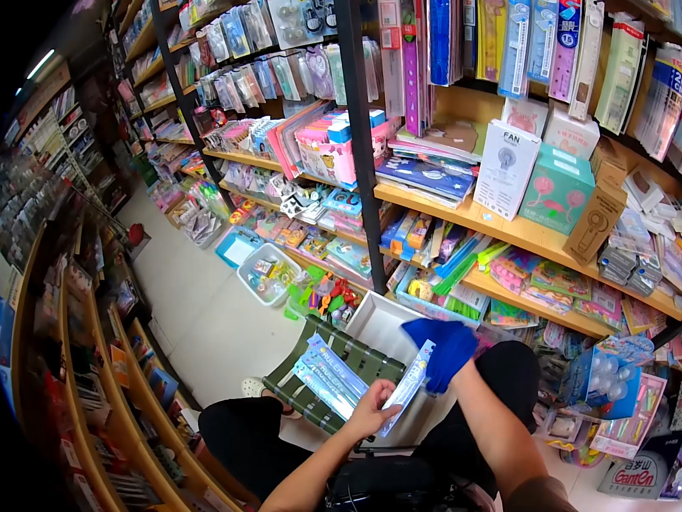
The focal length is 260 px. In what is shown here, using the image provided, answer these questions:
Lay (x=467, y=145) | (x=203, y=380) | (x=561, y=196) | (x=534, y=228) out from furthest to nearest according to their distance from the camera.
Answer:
(x=203, y=380)
(x=467, y=145)
(x=534, y=228)
(x=561, y=196)

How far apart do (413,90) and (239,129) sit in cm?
69.6

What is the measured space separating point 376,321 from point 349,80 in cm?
85.5

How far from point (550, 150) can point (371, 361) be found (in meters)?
0.625

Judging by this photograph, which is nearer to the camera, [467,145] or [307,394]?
[467,145]

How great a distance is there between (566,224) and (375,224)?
1.551 feet

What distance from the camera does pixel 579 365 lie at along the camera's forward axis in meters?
0.472

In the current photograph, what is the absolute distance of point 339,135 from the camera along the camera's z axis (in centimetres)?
49.8

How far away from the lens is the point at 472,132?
20.26 inches

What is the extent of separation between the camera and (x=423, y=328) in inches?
18.78

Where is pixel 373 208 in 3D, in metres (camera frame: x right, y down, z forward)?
(0.079, -0.118, 0.643)

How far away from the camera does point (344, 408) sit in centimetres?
56.2

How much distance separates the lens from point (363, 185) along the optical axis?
582 millimetres

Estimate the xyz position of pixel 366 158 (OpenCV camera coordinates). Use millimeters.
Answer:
(49, -205, 528)

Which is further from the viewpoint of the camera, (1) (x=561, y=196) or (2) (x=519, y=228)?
(2) (x=519, y=228)

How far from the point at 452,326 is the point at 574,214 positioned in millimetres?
344

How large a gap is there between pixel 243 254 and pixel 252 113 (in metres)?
0.717

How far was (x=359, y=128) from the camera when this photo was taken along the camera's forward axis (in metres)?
0.462

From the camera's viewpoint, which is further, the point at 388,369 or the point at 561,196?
the point at 388,369

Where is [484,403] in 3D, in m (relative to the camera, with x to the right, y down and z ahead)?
(0.224, 0.243, 0.330)

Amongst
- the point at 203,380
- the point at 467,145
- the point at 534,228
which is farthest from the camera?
the point at 203,380

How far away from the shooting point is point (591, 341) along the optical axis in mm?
578

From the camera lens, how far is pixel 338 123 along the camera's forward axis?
512 mm
